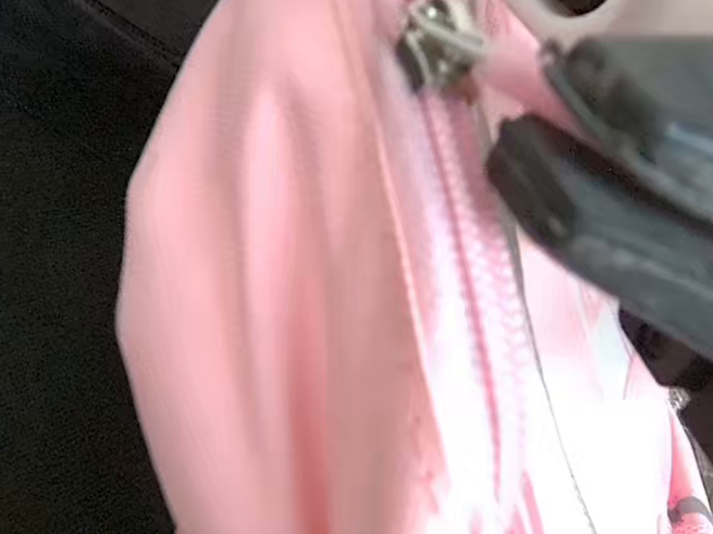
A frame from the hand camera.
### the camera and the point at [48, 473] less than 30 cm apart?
yes

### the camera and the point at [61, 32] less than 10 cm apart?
no

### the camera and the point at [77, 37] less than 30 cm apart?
yes

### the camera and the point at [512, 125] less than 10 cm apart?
yes

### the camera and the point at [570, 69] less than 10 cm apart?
yes

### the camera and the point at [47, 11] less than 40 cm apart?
yes

